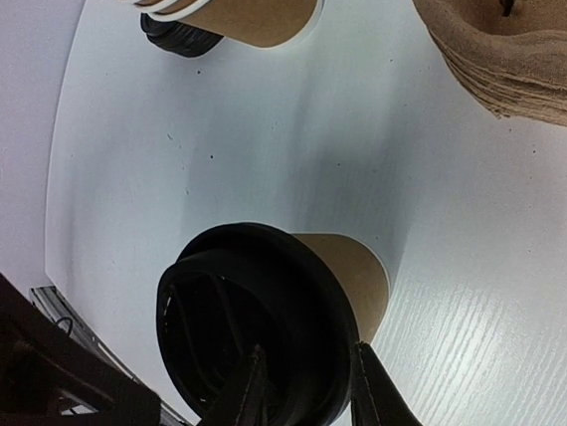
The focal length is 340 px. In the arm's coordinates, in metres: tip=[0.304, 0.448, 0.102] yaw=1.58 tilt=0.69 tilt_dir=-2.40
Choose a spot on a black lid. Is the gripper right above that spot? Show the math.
Black lid: pixel (246, 286)
Spot straight below the gripper: (310, 361)
Offset right in the image ≈ -0.018 m
Offset up in the image ≈ 0.023 m
Image right, in the arm's axes = (cos(yaw), sin(yaw)) = (cos(1.58), sin(1.58)) = (-0.009, 1.000)
Image up, in the arm's axes = (-sin(yaw), cos(yaw)) = (-1.000, -0.009)
Move = offset right × image right + offset up × image up = -0.018 × (-0.009, 1.000) + 0.023 × (-1.000, -0.009) = (-0.023, -0.018) m
Goal = tip + move = (0.304, 0.448) + (-0.023, -0.018) = (0.281, 0.430) m
Length of the move = √((-0.023)² + (-0.018)²) = 0.029 m
Lined up (within 0.02 m)? 0.029 ≥ 0.02, so no
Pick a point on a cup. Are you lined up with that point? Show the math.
Cup: pixel (266, 2)
Spot straight below the gripper: (310, 361)
Offset right in the image ≈ -0.049 m
Offset up in the image ≈ 0.152 m
Image right, in the arm's axes = (cos(yaw), sin(yaw)) = (cos(1.58), sin(1.58)) = (-0.009, 1.000)
Image up, in the arm's axes = (-sin(yaw), cos(yaw)) = (-1.000, -0.009)
Move = offset right × image right + offset up × image up = -0.049 × (-0.009, 1.000) + 0.152 × (-1.000, -0.009) = (-0.152, -0.050) m
Goal = tip + move = (0.304, 0.448) + (-0.152, -0.050) = (0.152, 0.398) m
Length of the move = √((-0.152)² + (-0.050)²) = 0.160 m
Lined up (within 0.02 m)? 0.160 ≥ 0.02, so no
